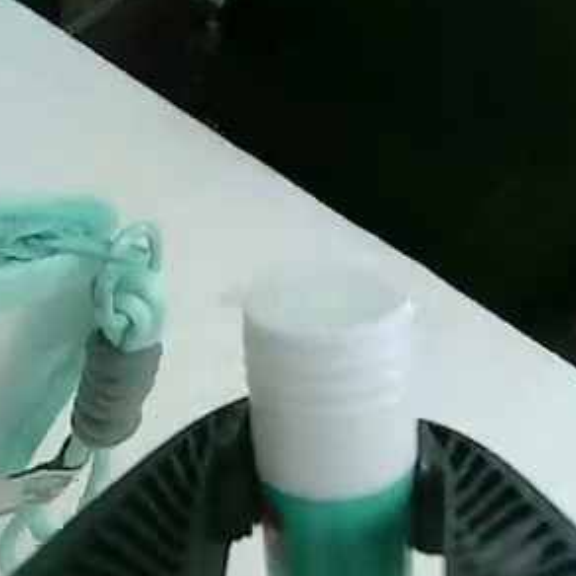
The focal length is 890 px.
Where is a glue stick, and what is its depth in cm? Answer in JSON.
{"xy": [328, 340], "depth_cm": 11.6}
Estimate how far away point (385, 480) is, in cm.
12.5
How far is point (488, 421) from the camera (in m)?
0.507
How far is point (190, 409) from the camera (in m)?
0.430
